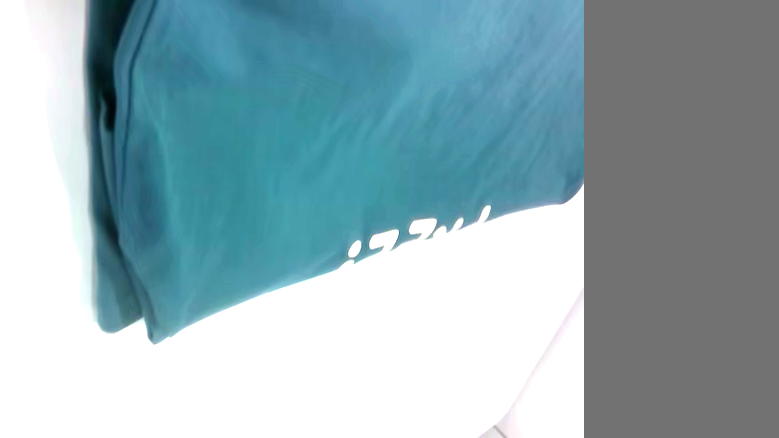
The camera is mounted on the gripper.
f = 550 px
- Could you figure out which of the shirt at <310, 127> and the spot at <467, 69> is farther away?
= spot at <467, 69>
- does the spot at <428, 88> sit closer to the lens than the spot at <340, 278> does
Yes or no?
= Yes
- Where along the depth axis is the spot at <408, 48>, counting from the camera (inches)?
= 13.5
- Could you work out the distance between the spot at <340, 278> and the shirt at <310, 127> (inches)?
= 6.5
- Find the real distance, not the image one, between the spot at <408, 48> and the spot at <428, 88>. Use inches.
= 1.7
